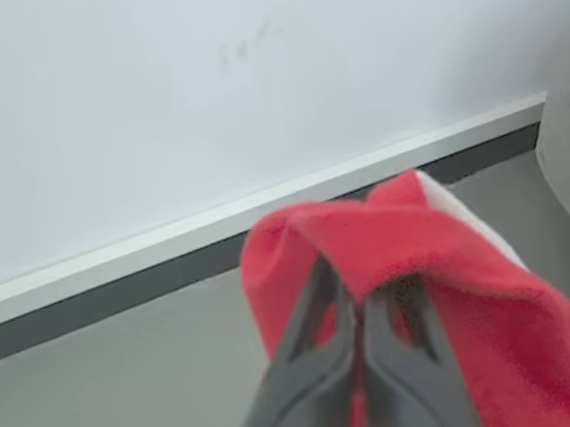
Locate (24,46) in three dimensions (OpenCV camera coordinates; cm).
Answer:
(-14.5, -9.4, 39.9)

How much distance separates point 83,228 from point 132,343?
3.94 inches

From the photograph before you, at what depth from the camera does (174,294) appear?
561 millimetres

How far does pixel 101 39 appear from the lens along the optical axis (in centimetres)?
41.7

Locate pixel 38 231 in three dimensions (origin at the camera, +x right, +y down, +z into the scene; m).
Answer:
(-0.165, 0.013, 0.478)

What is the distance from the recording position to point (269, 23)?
46.1cm

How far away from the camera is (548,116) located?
47.6cm

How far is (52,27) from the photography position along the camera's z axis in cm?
40.0

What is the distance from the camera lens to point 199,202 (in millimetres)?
526

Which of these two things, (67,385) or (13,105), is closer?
(13,105)

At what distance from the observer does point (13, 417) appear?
48.8cm

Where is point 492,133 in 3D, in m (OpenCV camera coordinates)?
(0.194, -0.075, 0.617)

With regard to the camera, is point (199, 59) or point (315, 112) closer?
point (199, 59)

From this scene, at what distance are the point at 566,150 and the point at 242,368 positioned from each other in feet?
0.93

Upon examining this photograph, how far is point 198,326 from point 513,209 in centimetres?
29.9

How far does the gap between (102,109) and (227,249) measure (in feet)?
0.54

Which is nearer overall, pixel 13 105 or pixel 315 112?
pixel 13 105

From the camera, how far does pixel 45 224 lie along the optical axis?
47.7cm

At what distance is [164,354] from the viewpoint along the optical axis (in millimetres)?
523

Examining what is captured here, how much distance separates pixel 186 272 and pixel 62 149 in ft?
0.50

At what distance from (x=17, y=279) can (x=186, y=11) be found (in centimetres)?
22.2
